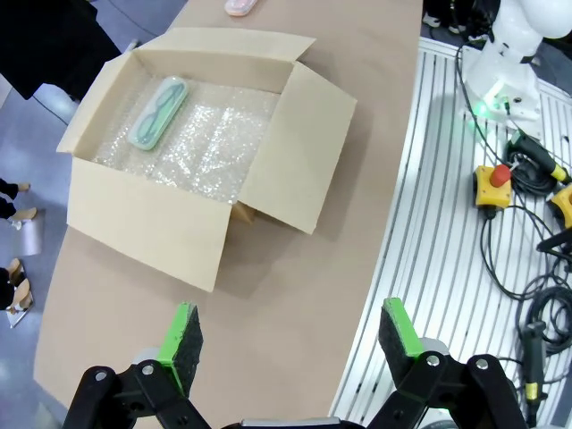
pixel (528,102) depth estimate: 0.603 metres
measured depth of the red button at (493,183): 0.555 metres
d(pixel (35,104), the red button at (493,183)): 3.109 metres
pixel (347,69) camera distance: 0.577 metres
